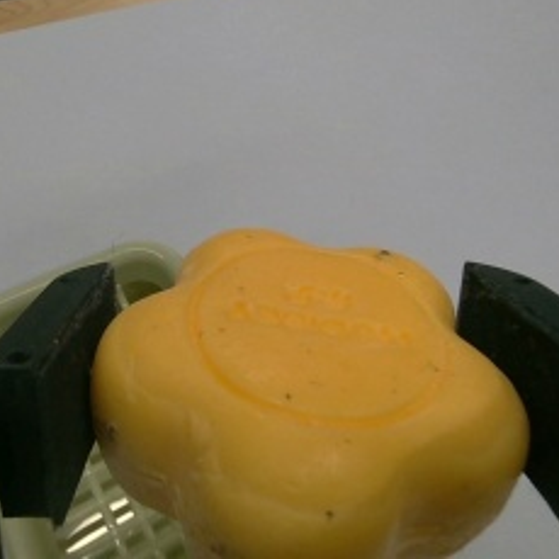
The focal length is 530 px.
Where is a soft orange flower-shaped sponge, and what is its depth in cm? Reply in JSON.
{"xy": [312, 426], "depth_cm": 6.2}
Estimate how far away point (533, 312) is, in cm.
7.8
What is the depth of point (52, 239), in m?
0.233
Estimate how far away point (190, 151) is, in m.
0.267
